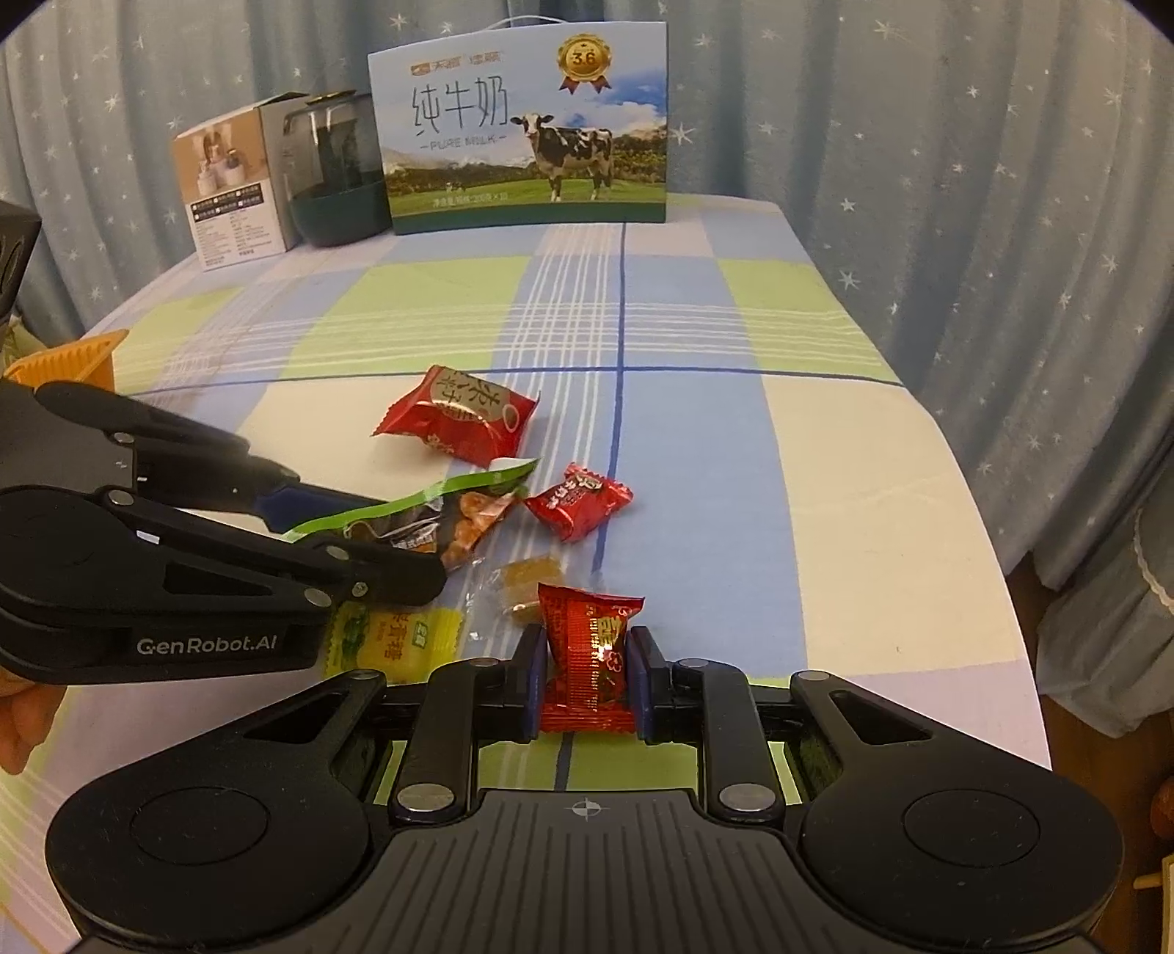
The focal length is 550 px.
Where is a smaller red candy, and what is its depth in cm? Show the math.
Location: (580, 503)
Opposite edges: (563, 479), (600, 526)
Apparent size = √((600 - 563)² + (526 - 479)²) = 60 px
True size ≈ 2.3 cm
Depth = focal length × true size / apparent size = 550 × 2.3 / 60 = 21.1 cm
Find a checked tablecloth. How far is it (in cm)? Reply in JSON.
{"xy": [807, 477], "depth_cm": 23.1}
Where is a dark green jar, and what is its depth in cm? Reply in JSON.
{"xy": [334, 176], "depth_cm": 43.7}
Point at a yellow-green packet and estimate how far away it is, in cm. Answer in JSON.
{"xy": [396, 635], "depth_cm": 17.3}
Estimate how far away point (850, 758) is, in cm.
6.1
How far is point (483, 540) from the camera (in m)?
0.209
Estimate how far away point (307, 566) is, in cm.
12.4
